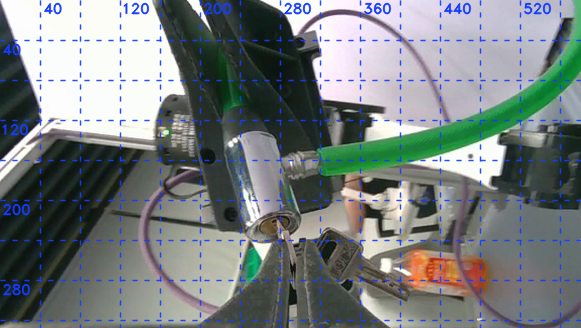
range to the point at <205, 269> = 3042 millimeters
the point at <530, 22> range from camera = 673 millimeters
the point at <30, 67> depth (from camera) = 876 millimeters
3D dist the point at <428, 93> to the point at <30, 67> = 762 millimeters
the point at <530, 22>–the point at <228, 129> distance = 664 millimeters
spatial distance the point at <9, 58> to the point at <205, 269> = 1818 millimeters
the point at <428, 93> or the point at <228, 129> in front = the point at <228, 129>
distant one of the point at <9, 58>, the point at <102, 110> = the point at <9, 58>
